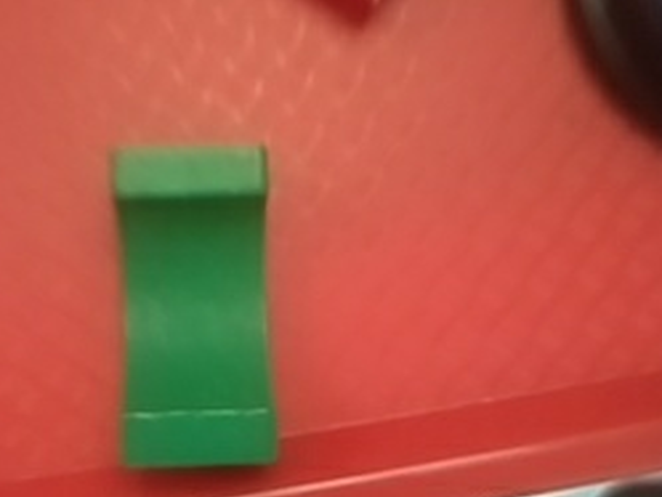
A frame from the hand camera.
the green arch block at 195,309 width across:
2.9 centimeters
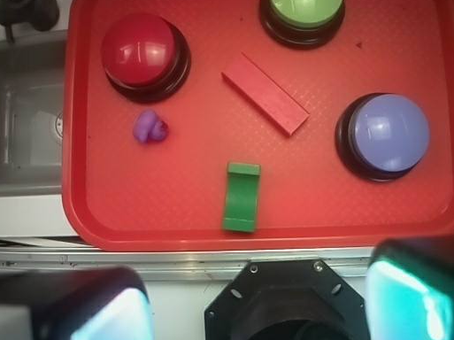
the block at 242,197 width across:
3.0 centimeters
